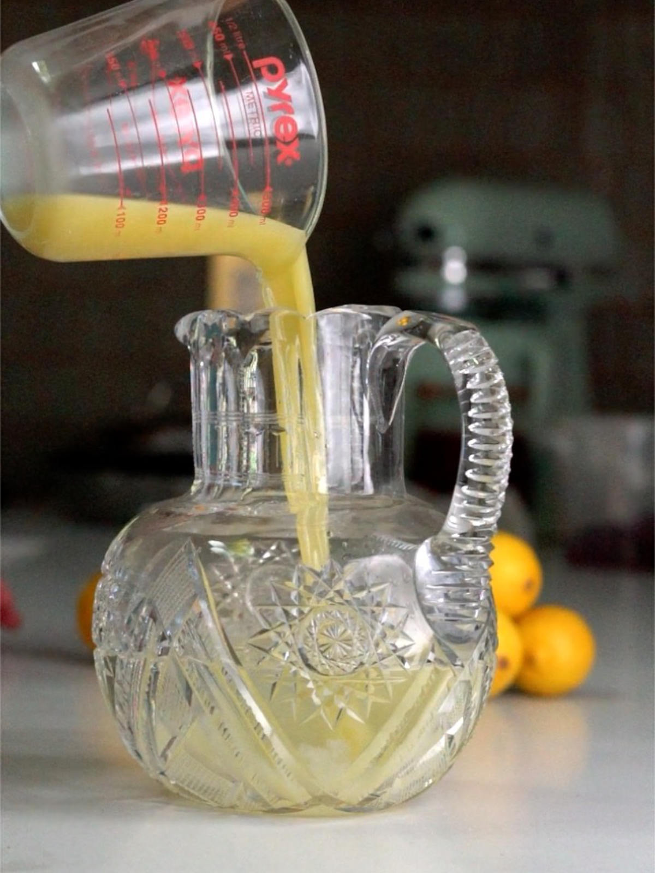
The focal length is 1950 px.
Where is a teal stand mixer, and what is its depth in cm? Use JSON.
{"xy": [511, 304], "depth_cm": 166.9}
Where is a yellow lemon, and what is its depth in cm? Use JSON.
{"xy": [514, 574], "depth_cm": 121.3}
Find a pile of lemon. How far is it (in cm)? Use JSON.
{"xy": [534, 628], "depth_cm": 119.6}
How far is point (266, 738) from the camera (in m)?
0.91
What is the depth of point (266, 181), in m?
0.93
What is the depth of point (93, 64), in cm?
89.3
